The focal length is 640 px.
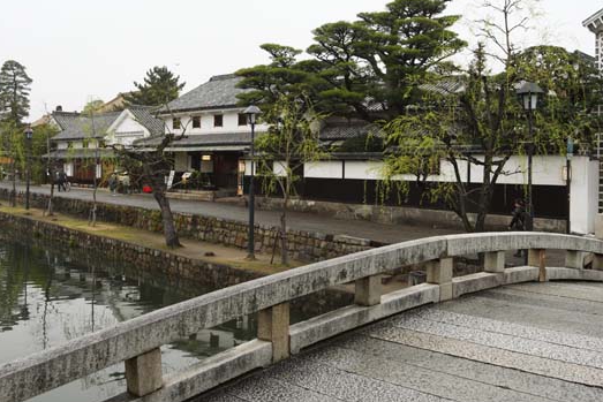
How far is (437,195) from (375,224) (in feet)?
12.3

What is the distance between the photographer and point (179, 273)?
69.0 ft

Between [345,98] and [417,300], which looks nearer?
[417,300]

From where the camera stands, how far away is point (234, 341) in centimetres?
1527

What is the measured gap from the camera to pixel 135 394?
13.8 feet

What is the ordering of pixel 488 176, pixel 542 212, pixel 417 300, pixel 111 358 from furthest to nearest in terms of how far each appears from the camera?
pixel 542 212 > pixel 488 176 > pixel 417 300 > pixel 111 358

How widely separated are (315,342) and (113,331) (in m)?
1.99

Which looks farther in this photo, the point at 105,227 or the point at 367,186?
the point at 105,227

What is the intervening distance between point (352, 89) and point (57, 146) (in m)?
33.1

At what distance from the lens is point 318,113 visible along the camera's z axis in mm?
25606

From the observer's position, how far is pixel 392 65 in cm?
2312

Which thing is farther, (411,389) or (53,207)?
(53,207)

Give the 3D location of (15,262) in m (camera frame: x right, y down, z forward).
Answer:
(-11.26, 2.37, 25.96)

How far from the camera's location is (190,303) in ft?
14.6

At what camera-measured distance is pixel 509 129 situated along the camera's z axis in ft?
54.5

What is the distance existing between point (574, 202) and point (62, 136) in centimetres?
4215

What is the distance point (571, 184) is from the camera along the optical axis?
61.1 feet

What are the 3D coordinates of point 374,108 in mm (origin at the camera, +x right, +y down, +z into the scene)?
(3209, -4071, 27821)

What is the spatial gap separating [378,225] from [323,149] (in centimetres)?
475

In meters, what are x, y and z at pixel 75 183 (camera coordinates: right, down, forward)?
(-17.02, -1.38, 49.13)

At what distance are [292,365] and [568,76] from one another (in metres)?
13.5

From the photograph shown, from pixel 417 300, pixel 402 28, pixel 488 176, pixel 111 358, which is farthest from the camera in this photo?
pixel 402 28

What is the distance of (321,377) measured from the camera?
192 inches
